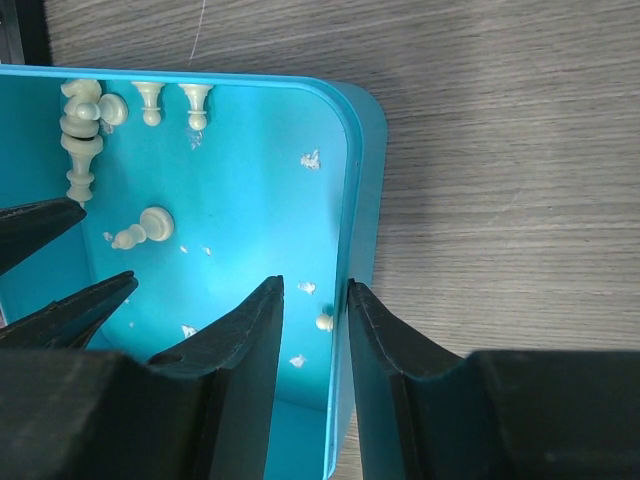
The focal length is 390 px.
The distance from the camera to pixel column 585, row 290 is 0.17 meters.
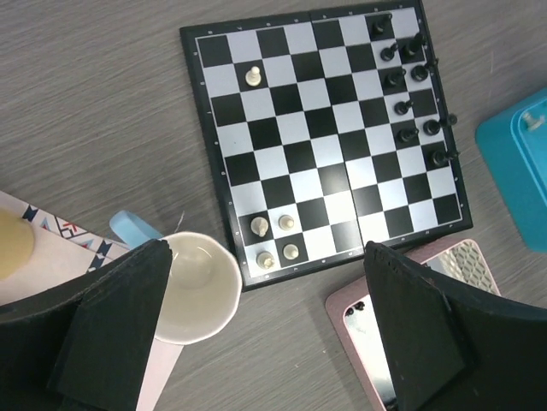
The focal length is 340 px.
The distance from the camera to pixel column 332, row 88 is 0.37 meters.
